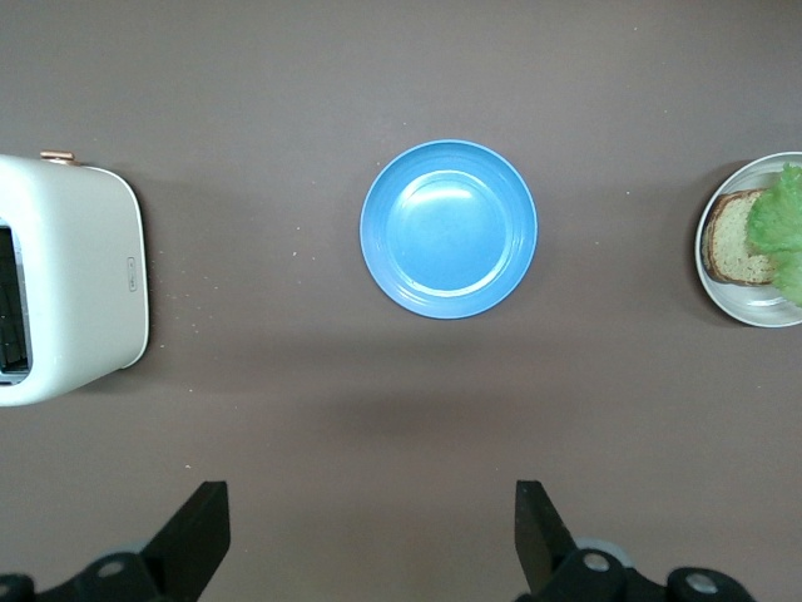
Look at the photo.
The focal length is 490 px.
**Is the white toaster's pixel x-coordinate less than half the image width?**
yes

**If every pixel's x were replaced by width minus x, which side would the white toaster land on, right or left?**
right

